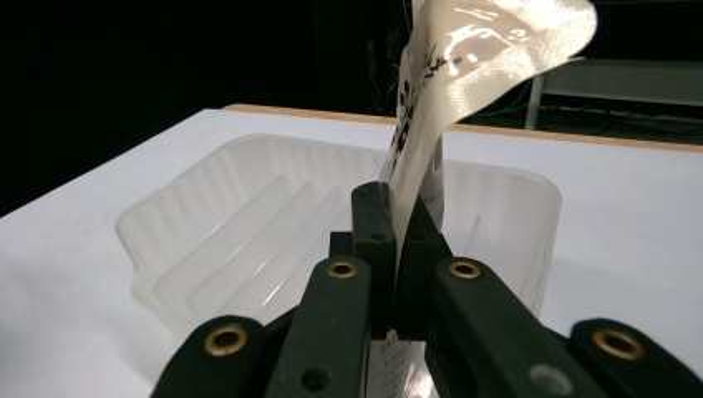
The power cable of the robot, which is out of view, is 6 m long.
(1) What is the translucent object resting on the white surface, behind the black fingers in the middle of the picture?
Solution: Tray
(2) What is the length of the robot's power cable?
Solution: It is 6 m.
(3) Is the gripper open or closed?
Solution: The gripper is closed on a thin, flexible item.
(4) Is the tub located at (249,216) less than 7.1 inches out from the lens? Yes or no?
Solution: no
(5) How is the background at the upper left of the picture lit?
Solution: The background at the upper left is very dark, almost entirely black.
